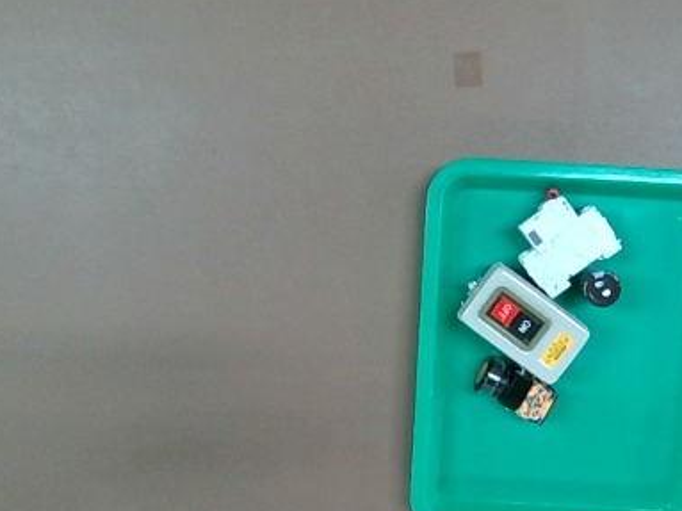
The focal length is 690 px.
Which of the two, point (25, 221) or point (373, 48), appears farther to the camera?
point (25, 221)

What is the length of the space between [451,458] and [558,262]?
20.3cm

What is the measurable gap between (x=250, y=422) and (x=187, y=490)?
89 mm

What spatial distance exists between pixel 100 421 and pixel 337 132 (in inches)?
13.53

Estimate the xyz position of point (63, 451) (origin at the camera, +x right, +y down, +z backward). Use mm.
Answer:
(-257, 183, -667)

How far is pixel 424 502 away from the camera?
59.2 cm

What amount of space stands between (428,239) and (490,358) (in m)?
0.116

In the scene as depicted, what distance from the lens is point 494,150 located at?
1.956 ft

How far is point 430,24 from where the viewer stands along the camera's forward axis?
598 millimetres

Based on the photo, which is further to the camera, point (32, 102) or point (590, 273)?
point (32, 102)

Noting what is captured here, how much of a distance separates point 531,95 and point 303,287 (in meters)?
0.262

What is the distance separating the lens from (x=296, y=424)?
635 millimetres

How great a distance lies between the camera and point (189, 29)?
62.8cm

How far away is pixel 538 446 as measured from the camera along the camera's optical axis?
602 millimetres

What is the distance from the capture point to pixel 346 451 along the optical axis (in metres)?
0.629

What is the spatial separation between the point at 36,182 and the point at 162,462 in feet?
0.913

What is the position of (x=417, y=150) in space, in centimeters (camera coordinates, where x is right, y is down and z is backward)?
(6.8, -9.2, -60.6)

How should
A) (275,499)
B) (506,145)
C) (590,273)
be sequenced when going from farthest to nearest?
1. (275,499)
2. (506,145)
3. (590,273)

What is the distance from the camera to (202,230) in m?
0.637

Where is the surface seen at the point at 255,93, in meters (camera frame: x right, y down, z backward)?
(-0.073, -0.142, -0.623)

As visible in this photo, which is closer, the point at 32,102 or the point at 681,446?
the point at 681,446

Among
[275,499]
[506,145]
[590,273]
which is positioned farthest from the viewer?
[275,499]

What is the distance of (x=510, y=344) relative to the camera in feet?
1.802
